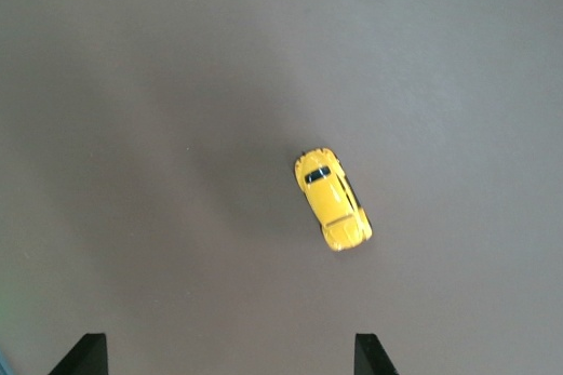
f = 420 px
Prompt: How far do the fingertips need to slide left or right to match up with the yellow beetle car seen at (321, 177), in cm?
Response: right 7.1 centimeters

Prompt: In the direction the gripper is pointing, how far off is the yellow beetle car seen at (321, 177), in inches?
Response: about 9.8 inches

